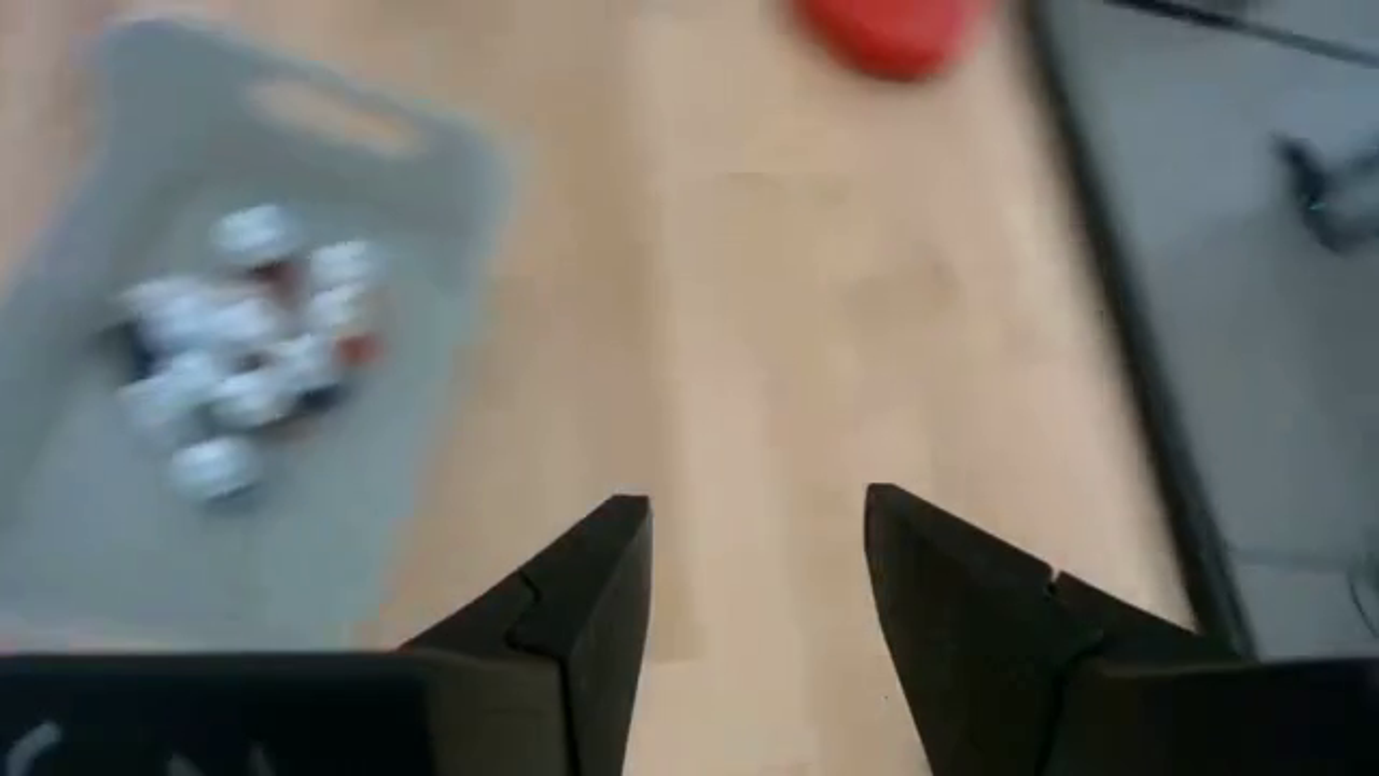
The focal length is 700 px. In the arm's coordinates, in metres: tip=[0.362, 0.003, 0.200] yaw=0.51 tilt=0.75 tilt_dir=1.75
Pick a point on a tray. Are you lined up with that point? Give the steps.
Tray: pixel (151, 570)
Where the gripper would land if lowered straight down: (579, 592)
Offset right in the picture ≈ -0.154 m
Offset up in the picture ≈ 0.004 m
Picture right, in the arm's axes = (cos(yaw), sin(yaw)) = (cos(0.51), sin(0.51)) = (0.873, 0.488)
Picture up, in the arm's axes = (-sin(yaw), cos(yaw)) = (-0.488, 0.873)
Move = offset right · picture right + offset up · picture up = -0.154 · (0.873, 0.488) + 0.004 · (-0.488, 0.873) = (-0.136, -0.072) m
Target = tip + move = (0.362, 0.003) + (-0.136, -0.072) = (0.226, -0.069) m
Length of the move = √((-0.136)² + (-0.072)²) = 0.154 m
Lined up (within 0.02 m)? 0.154 ≥ 0.02, so no
